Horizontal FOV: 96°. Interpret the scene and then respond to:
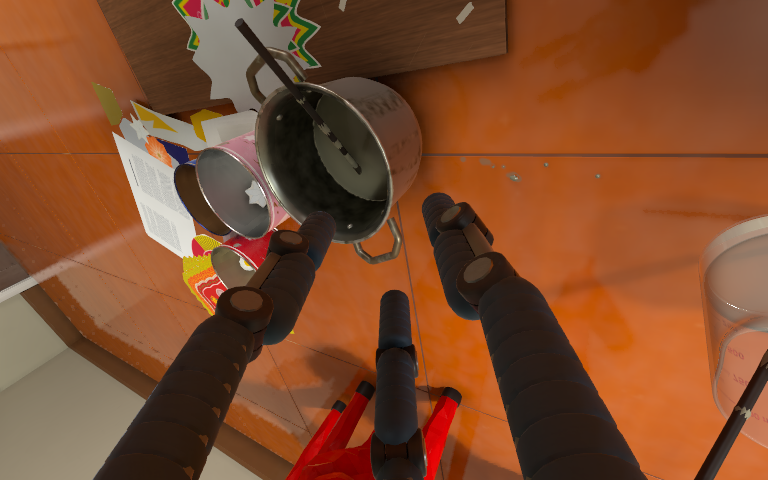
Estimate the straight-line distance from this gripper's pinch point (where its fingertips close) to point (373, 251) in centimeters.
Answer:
36.9

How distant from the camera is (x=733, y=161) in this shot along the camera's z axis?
0.276m

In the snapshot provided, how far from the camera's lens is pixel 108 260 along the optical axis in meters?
1.236

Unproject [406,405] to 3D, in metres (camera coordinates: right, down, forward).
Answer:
(0.008, 0.060, 0.125)

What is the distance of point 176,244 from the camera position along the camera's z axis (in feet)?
2.880

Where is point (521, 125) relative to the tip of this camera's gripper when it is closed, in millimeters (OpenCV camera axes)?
(134, -120, 171)

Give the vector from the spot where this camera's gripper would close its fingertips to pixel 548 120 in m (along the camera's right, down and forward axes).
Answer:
(0.154, -0.120, 0.157)

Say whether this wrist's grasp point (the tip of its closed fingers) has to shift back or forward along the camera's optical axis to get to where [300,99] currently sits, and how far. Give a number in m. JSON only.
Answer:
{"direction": "forward", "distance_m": 0.142}

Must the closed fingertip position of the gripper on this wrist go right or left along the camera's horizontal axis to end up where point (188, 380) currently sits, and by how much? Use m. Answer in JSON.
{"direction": "left", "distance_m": 0.040}

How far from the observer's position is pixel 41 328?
2310mm

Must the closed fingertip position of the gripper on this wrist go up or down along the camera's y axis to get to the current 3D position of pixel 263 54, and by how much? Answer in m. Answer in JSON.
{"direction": "up", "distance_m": 0.149}

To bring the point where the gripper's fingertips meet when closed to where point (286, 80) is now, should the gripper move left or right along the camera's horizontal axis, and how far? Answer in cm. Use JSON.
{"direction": "left", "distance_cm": 8.1}

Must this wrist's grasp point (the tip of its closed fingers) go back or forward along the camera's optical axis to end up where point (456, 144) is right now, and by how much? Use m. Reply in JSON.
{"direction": "forward", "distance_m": 0.213}

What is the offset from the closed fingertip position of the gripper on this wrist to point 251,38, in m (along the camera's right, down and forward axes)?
(-0.095, -0.154, 0.083)

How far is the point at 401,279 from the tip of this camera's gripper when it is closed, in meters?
0.376

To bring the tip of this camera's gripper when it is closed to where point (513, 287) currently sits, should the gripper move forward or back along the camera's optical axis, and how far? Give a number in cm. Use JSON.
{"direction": "back", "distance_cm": 8.7}

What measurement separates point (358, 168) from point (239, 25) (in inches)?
8.03

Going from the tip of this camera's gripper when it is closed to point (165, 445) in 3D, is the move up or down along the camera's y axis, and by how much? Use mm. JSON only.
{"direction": "down", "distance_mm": 27}
